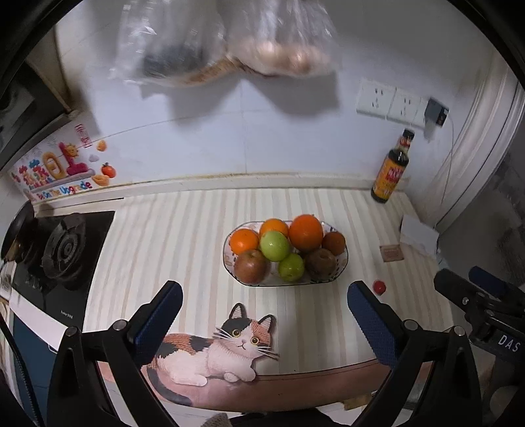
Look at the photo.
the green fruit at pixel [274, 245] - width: 6 cm.
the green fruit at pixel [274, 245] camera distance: 38 cm.
